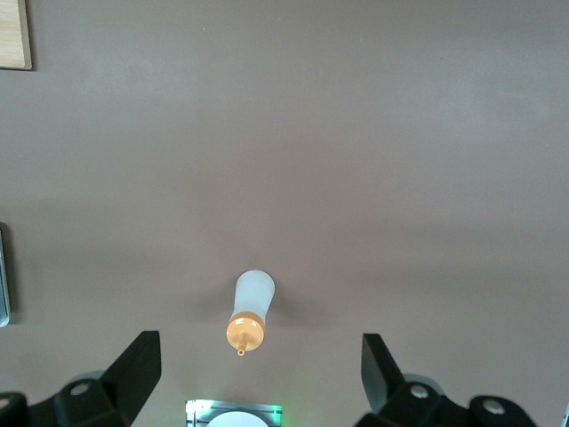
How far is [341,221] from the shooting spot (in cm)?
60.6

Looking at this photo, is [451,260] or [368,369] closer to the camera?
[368,369]

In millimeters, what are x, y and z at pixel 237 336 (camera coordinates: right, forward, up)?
(-68, 479, -170)

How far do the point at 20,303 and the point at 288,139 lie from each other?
0.600m

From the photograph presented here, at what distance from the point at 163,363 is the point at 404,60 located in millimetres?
706

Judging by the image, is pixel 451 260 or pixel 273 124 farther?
pixel 451 260

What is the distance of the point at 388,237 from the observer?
0.612 metres

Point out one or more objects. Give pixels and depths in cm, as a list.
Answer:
- sauce bottle [249, 307]: 51.5 cm

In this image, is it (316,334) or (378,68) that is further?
(316,334)

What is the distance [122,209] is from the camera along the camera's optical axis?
1.996ft

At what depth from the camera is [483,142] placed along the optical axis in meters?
0.571

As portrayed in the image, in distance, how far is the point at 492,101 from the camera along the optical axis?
556 mm

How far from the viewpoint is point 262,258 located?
625mm

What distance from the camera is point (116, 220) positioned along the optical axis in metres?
0.613

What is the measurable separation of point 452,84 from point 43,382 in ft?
3.123

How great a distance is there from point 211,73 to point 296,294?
411mm

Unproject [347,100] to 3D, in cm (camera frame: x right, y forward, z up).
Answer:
(9.9, 56.0, 18.6)

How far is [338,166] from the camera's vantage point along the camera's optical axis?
0.585 m
